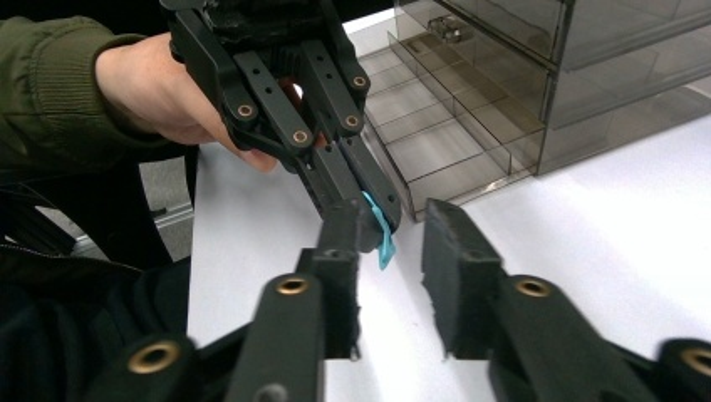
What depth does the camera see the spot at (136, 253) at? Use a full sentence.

Along the camera's viewing axis, the spot at (136, 253) is 0.394 m out.

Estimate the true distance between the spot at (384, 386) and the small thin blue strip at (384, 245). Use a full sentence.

Taking depth into account, the spot at (384, 386) and the small thin blue strip at (384, 245) are 0.071 m apart.

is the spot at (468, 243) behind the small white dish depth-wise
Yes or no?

I'd need a view that shows the small white dish, and this one doesn't.

